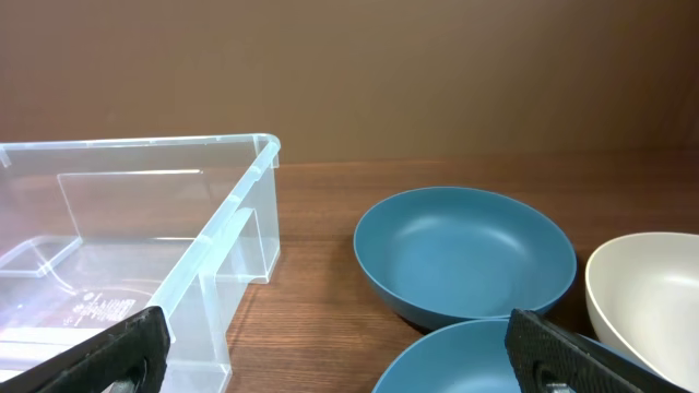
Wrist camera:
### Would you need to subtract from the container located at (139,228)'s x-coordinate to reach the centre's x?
no

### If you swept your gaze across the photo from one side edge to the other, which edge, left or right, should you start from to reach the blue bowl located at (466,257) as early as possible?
right

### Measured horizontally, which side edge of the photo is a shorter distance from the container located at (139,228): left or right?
left

